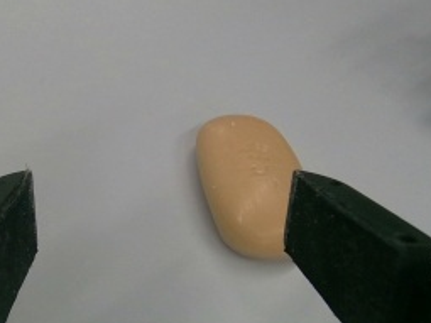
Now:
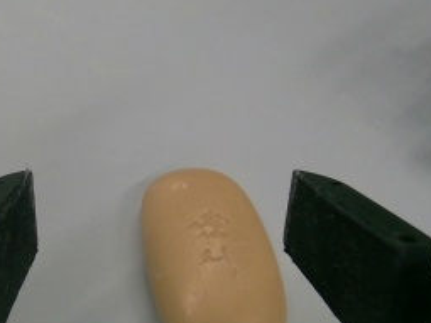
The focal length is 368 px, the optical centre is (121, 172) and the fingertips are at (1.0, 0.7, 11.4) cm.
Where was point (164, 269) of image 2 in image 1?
[219, 183]
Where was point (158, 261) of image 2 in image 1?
[213, 177]
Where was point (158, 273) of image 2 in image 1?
[213, 184]
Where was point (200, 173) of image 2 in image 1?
[242, 119]
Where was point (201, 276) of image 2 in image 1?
[250, 187]
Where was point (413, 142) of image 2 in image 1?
[422, 109]
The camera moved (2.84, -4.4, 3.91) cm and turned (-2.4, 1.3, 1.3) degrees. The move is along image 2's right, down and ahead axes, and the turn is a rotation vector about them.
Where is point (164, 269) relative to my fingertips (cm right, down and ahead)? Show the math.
Same point in image 1: (219, 183)
Lens distortion: small
With the camera's turn undone = (219, 183) rotated by (2.4, -1.3, -1.3) degrees = (210, 165)
Shift in y = 165 - 269 = -104 px
Pixels from centre = 165 - 172 = -7 px
Depth = (focal length × move down - pixels from centre × move ahead) / shift = (368 × (-4.4) - (-7) × 3.91) / (-104) = (-1619.2 - (-27.37)) / (-104) = -1591.83 / (-104) = 15.3 cm
Right of the camera = (x - centre x) × depth / focal length = (164 - 121) × 15.3 / 368 = 1.8 cm
Down from the camera = (y - centre y) × depth / focal length = (269 - 172) × 15.3 / 368 = 4.0 cm
Offset = (right, down, depth) - fingertips = (1.8, 4.0, 15.3) - (1.0, 0.7, 11.4) = (0.8, 3.3, 3.9) cm
Between the fingers? no
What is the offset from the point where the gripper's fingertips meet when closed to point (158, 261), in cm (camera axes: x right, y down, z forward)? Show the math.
Same point in image 1: (213, 177)
Lens distortion: small
With the camera's turn undone = (213, 177) rotated by (2.4, -1.3, -1.3) degrees = (204, 160)
Shift in y = 160 - 261 = -101 px
Pixels from centre = 160 - 172 = -12 px
Depth = (focal length × move down - pixels from centre × move ahead) / shift = (368 × (-4.4) - (-12) × 3.91) / (-101) = (-1619.2 - (-46.92)) / (-101) = -1572.28 / (-101) = 15.6 cm
Right of the camera = (x - centre x) × depth / focal length = (158 - 121) × 15.6 / 368 = 1.6 cm
Down from the camera = (y - centre y) × depth / focal length = (261 - 172) × 15.6 / 368 = 3.8 cm
Offset = (right, down, depth) - fingertips = (1.6, 3.8, 15.6) - (1.0, 0.7, 11.4) = (0.6, 3.1, 4.2) cm
Between the fingers? no
